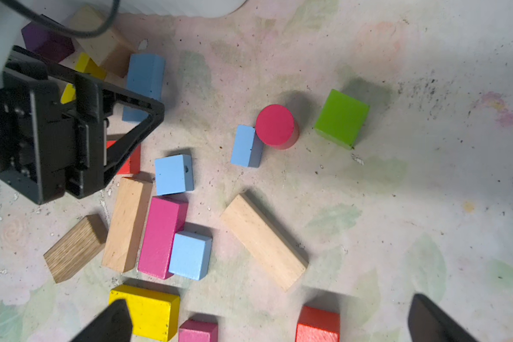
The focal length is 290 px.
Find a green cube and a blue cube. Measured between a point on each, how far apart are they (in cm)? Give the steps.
Green cube: pixel (343, 113), depth: about 20.7 cm
Blue cube: pixel (190, 245), depth: about 24.0 cm
Gap in the image plane: about 15.2 cm
Depth gap = 24.0 - 20.7 = 3.3 cm
Distance = sqrt(gap in the image plane^2 + depth gap^2) = sqrt(15.2^2 + 3.3^2) = 15.6 cm
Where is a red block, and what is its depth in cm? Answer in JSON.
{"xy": [317, 328], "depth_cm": 19.8}
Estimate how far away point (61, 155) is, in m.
0.162
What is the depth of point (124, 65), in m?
0.282
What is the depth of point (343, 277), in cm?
22.4
